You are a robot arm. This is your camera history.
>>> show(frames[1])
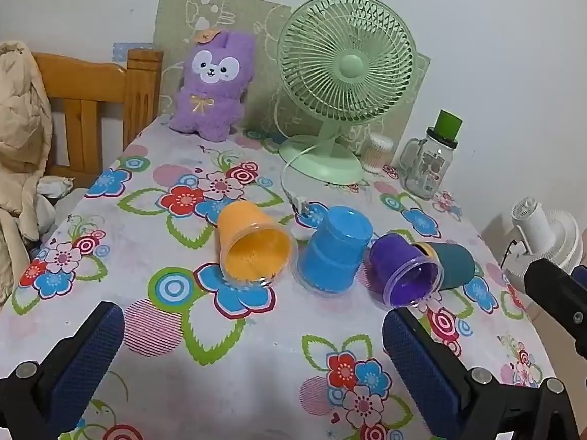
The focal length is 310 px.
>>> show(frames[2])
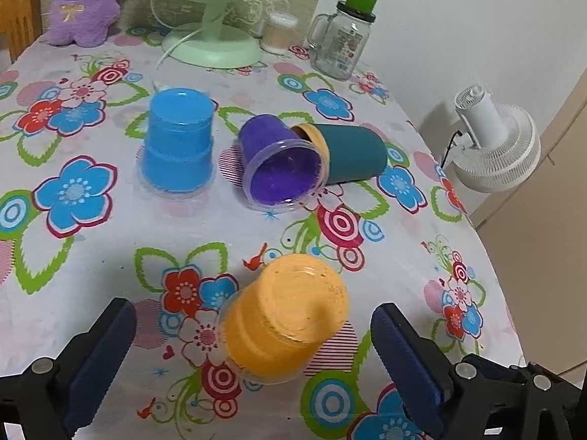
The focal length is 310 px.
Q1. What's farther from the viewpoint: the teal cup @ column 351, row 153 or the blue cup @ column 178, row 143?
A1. teal cup

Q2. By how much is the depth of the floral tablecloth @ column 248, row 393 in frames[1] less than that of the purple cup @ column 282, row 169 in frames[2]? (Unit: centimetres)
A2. 9.2

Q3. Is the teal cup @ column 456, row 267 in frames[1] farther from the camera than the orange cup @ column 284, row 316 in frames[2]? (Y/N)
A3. Y

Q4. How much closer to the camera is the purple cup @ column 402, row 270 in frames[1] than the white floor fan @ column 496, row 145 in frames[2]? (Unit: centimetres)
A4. 30.1

